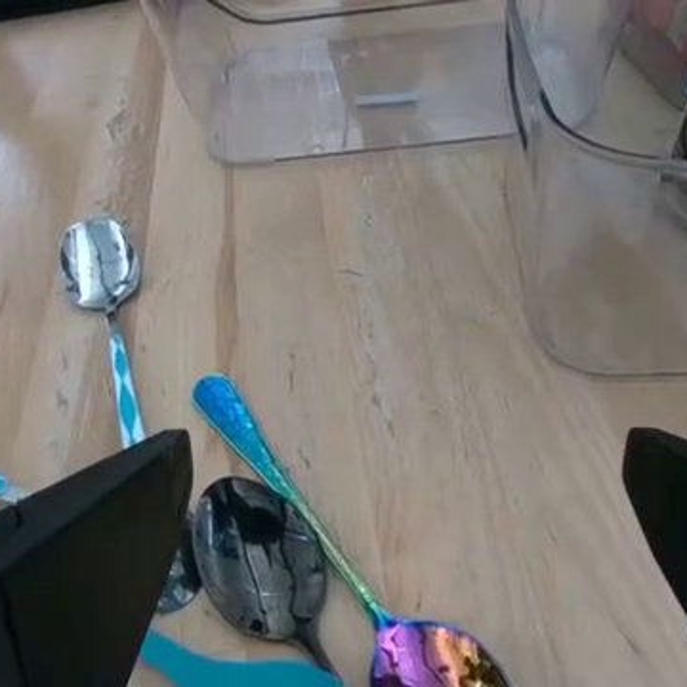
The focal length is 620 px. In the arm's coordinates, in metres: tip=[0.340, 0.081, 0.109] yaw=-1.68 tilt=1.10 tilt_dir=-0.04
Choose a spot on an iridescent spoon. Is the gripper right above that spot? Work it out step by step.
Iridescent spoon: at (426, 655)
Where the gripper would land: (434, 631)
Error right in the image: about -0.002 m
Error up in the image: about -0.007 m
Image right, in the arm's axes = (cos(yaw), sin(yaw)) = (cos(-1.68), sin(-1.68)) = (-0.109, -0.994)
Image up, in the arm's axes = (-sin(yaw), cos(yaw)) = (0.994, -0.109)
Move = error right * image right + error up * image up = -0.002 * (-0.109, -0.994) + (-0.007) * (0.994, -0.109) = (-0.007, 0.003) m
New position = tip + move = (0.340, 0.081) + (-0.007, 0.003) = (0.333, 0.084) m
Length of the move = sqrt((-0.007)^2 + 0.003^2) = 0.008 m
Lined up (within 0.02 m)? 0.008 < 0.02, so yes
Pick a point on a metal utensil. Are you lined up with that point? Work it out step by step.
Metal utensil: at (100, 264)
Where the gripper would land: (434, 631)
Error right in the image: about -0.141 m
Error up in the image: about 0.167 m
Image right, in the arm's axes = (cos(yaw), sin(yaw)) = (cos(-1.68), sin(-1.68)) = (-0.109, -0.994)
Image up, in the arm's axes = (-sin(yaw), cos(yaw)) = (0.994, -0.109)
Move = error right * image right + error up * image up = -0.141 * (-0.109, -0.994) + 0.167 * (0.994, -0.109) = (0.181, 0.122) m
New position = tip + move = (0.340, 0.081) + (0.181, 0.122) = (0.521, 0.203) m
Length of the move = sqrt(0.181^2 + 0.122^2) = 0.218 m
Lined up (within 0.02 m)? 0.218 >= 0.02, so no
